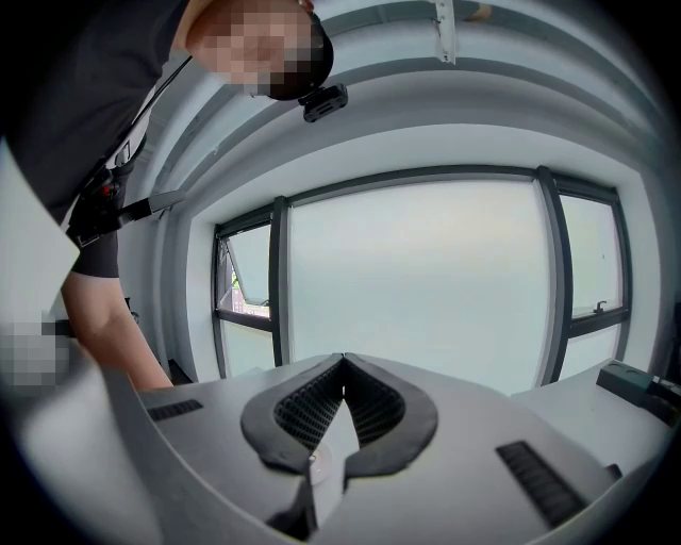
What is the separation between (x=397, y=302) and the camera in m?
0.808

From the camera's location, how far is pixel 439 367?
0.703 metres

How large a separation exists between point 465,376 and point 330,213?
122.3 centimetres

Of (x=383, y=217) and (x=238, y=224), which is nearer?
(x=383, y=217)

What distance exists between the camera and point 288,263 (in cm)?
104.5

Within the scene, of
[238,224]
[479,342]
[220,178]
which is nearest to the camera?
[479,342]

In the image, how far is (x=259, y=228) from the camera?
1.196 m

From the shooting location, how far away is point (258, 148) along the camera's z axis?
2.519 feet

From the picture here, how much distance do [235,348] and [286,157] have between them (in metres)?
1.599

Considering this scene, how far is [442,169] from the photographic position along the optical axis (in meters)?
0.674

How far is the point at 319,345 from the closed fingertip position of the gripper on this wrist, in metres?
0.965

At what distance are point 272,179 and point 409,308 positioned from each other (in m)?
1.017

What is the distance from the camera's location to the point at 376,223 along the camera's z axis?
864 mm

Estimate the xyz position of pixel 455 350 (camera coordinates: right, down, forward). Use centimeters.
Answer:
(58.0, 41.3, 68.1)

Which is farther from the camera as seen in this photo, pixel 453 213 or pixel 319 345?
pixel 319 345

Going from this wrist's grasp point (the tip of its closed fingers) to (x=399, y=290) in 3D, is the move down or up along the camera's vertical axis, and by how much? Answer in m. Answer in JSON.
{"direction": "down", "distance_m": 0.047}

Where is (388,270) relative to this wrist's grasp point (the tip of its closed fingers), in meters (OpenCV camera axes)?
(0.248, -0.052, 0.724)

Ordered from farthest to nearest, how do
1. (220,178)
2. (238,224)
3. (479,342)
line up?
(238,224) > (220,178) > (479,342)

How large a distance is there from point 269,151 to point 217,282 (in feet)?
4.085

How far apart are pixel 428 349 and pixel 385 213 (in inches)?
30.21

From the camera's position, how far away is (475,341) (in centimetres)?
64.7

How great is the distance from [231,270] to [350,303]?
132.7 centimetres

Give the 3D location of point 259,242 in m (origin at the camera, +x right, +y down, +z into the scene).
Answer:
(-0.696, -0.237, 1.232)

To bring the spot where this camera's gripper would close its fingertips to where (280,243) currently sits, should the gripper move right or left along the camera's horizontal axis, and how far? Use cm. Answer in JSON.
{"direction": "left", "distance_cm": 39.8}

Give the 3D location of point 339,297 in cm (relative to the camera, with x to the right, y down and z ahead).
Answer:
(-1.9, 15.6, 92.5)

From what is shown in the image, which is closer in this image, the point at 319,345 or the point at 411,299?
the point at 411,299

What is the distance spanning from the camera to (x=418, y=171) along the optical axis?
28.30 inches
